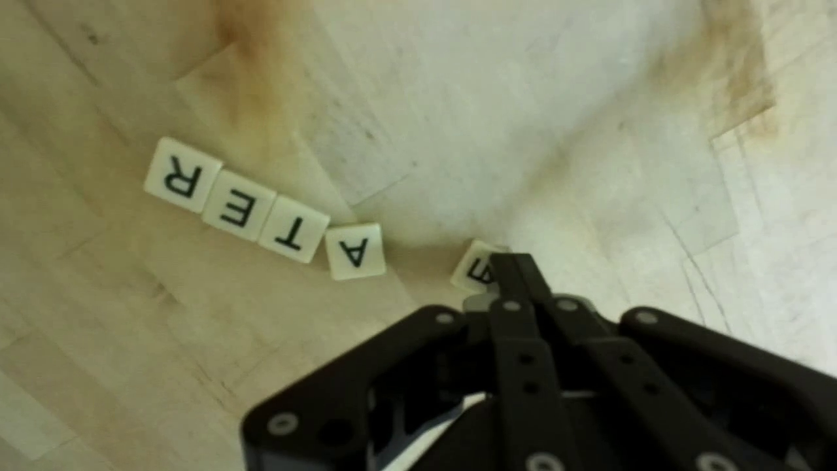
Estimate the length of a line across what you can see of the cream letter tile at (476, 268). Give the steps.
Real size ≈ 2.0 cm
Endpoints: (465, 290), (490, 244)
Size in pixels = √((490 − 465)² + (290 − 244)²) = 52 px
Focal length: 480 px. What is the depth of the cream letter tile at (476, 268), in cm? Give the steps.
Distance from the camera = focal length × real size / size in pixels = 480 × 2.0 / 52 = 18.5 cm
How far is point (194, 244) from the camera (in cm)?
16.3
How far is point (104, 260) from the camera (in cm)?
16.2
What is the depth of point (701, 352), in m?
0.107
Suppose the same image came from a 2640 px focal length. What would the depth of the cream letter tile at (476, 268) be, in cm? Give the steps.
Distance from the camera = focal length × real size / size in pixels = 2640 × 2.0 / 52 = 101.5 cm
